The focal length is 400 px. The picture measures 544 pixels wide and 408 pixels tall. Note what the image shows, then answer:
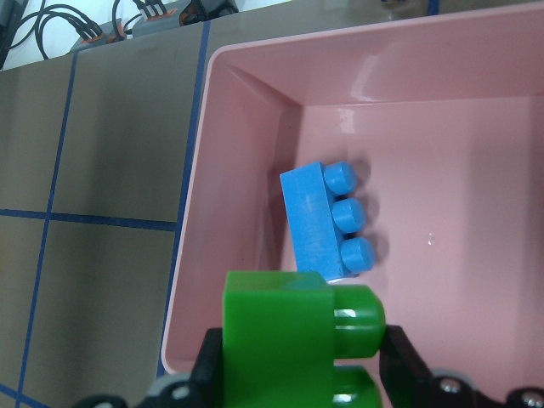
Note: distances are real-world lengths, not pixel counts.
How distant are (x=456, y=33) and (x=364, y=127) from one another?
0.401 ft

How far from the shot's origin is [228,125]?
1.045 feet

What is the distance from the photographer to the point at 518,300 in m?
0.269

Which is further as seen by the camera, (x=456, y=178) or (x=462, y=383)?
(x=456, y=178)

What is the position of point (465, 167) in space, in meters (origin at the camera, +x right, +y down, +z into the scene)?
(0.144, -0.028, 0.297)

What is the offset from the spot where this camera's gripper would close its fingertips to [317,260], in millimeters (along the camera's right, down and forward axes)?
(22, -13, 150)

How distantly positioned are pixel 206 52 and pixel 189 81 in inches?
1.47

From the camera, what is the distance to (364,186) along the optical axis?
33.2 centimetres

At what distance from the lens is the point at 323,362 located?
0.127 m

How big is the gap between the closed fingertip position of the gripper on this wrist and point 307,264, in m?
0.154

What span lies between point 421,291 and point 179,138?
0.297 metres

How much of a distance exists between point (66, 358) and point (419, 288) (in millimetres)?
427

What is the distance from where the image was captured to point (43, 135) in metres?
0.576

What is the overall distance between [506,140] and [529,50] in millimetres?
75

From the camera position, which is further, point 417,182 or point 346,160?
point 346,160

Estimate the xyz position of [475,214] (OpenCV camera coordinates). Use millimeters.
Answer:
(148, 8, 289)

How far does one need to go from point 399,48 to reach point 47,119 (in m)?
0.527

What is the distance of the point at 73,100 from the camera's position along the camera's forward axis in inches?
21.75

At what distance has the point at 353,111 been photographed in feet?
1.134

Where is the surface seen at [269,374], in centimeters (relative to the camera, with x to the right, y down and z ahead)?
(-0.2, 5.5, 12.8)

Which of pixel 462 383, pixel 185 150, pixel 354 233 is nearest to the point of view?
pixel 462 383

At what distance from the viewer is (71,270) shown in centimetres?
50.2

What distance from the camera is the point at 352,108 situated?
1.136ft

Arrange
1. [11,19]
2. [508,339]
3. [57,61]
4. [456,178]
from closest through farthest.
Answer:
1. [508,339]
2. [456,178]
3. [57,61]
4. [11,19]

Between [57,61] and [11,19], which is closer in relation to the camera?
[57,61]

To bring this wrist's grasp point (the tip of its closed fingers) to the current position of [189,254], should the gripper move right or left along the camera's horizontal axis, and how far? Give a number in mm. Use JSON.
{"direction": "left", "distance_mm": 74}

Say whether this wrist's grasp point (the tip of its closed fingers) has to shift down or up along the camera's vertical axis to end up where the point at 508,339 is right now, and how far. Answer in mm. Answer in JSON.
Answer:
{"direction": "down", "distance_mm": 35}
